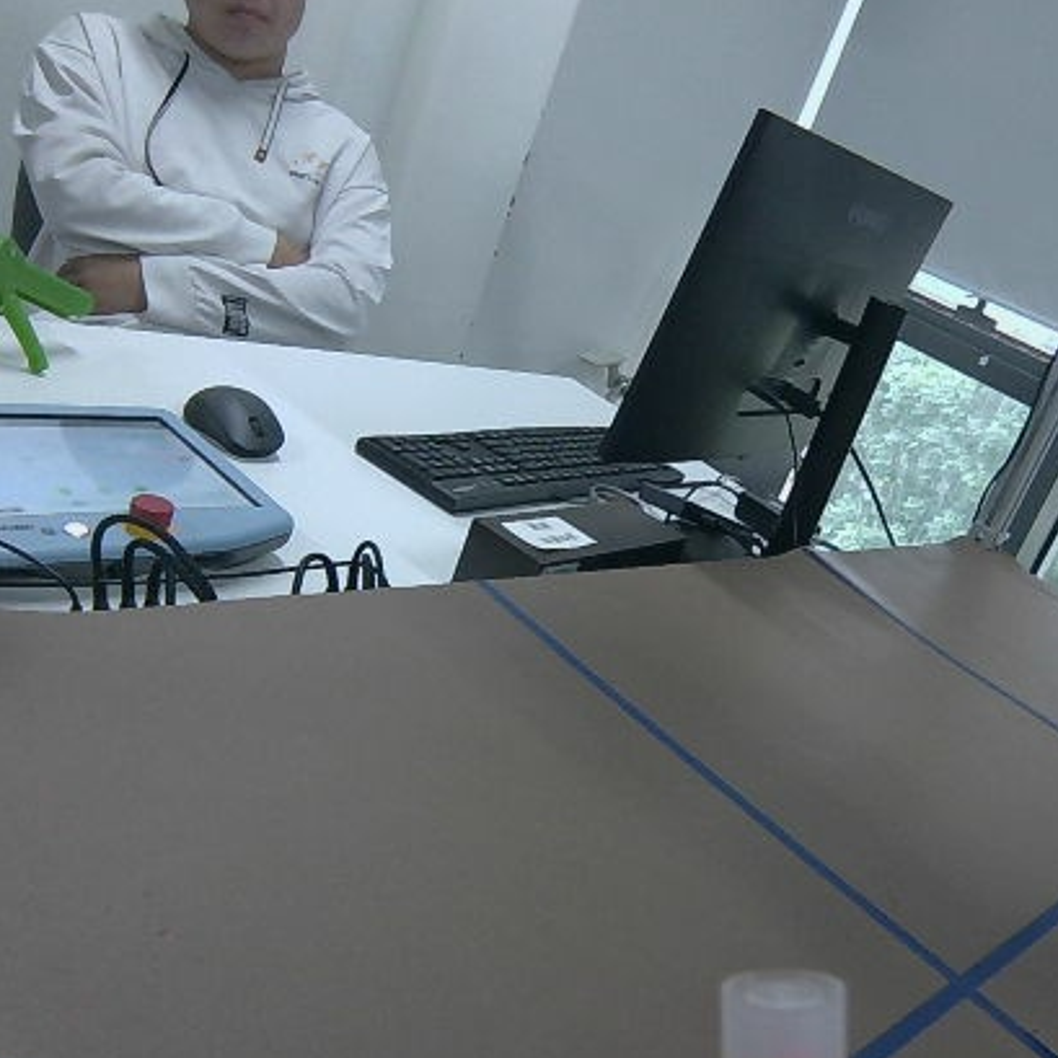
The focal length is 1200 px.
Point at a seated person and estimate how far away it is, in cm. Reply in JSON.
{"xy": [197, 166], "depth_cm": 162.4}
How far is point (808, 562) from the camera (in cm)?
111.2
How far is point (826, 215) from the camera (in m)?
1.11
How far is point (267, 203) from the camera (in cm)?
167.1
